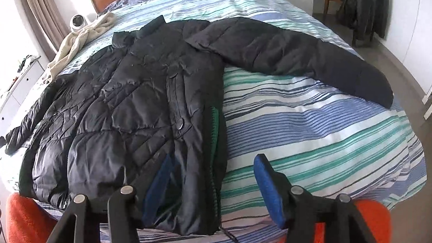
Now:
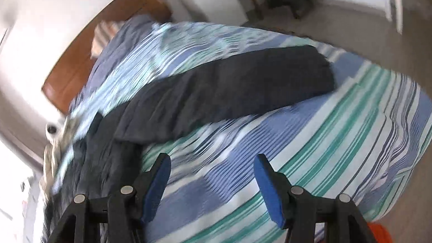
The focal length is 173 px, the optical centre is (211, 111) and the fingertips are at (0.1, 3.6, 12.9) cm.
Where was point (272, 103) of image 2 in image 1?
[355, 92]
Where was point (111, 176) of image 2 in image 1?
[190, 73]
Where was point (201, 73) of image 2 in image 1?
[303, 39]
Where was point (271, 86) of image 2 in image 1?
[356, 81]
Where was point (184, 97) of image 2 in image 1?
[288, 47]
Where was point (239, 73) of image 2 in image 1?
[334, 57]
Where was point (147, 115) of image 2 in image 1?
[242, 42]
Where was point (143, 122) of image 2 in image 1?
[236, 46]
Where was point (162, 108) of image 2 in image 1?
[261, 44]
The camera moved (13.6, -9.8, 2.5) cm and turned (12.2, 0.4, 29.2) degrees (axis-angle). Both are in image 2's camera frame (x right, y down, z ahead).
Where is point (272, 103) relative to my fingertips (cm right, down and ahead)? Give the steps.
In image 1: (355, 92)
Lens distortion: too large to triangulate
Estimated depth ≈ 21.8 cm
Right of the camera ≈ 8.1 cm
Down from the camera ≈ -1.1 cm
Offset = (right, down, depth) − fingertips = (8.1, -1.1, 21.8) − (0.1, 3.6, 12.9) = (8.0, -4.7, 8.9) cm
Would closing now pinch that exact spot? no
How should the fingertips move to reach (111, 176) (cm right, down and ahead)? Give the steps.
In image 1: (190, 73)
Lens distortion: too large to triangulate
Estimated depth ≈ 25.6 cm
Right of the camera ≈ -18.0 cm
Down from the camera ≈ 11.5 cm
Offset = (right, down, depth) − fingertips = (-18.0, 11.5, 25.6) − (0.1, 3.6, 12.9) = (-18.1, 7.9, 12.7) cm
Would closing now pinch that exact spot? no
